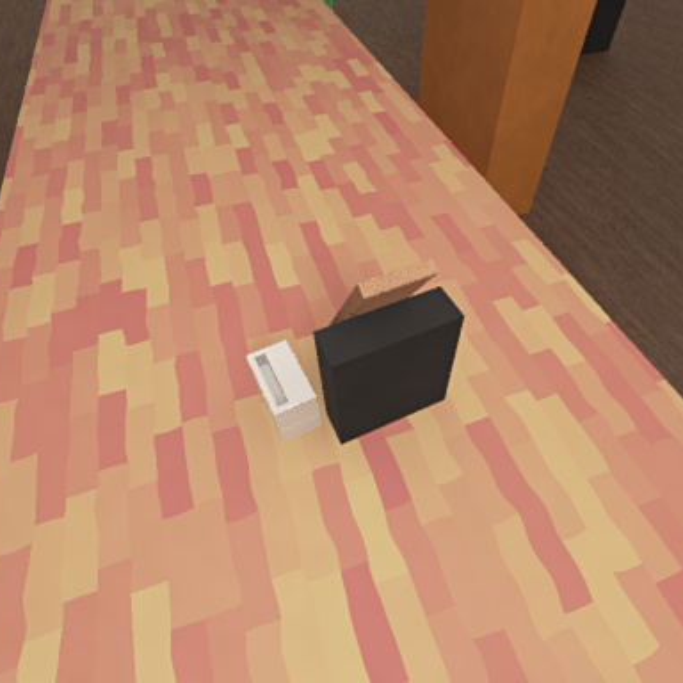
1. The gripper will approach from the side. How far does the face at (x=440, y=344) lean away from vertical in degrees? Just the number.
0
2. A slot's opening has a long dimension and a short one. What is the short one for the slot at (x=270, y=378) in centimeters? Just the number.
1.0
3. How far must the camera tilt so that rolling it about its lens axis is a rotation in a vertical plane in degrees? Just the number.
52
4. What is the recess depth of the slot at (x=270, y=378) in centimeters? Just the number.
1.6
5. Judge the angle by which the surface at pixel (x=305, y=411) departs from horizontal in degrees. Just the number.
89
